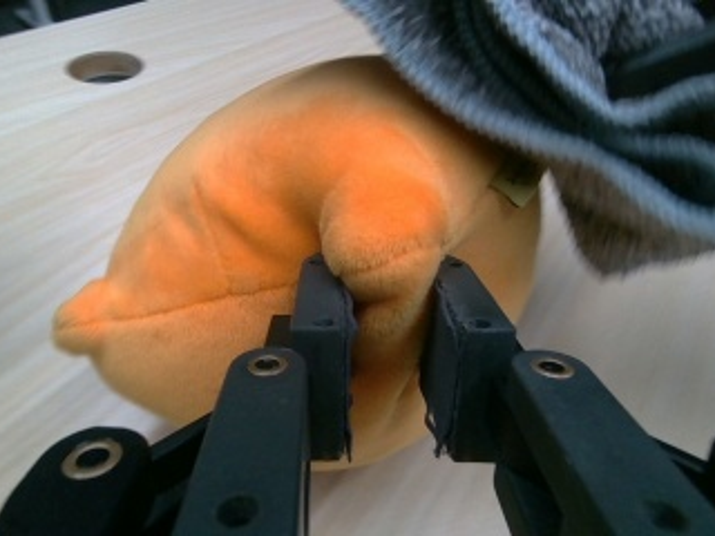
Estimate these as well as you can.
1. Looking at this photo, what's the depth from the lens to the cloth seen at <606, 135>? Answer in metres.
0.104 metres.
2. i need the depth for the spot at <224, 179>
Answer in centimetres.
Looks like 12.4 centimetres.
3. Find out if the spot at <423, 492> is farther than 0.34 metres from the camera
No
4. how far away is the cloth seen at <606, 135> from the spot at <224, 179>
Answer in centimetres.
I get 8.9 centimetres.
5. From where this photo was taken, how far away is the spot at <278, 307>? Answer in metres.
Somewhere near 0.106 metres.
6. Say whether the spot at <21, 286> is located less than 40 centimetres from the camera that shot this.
Yes
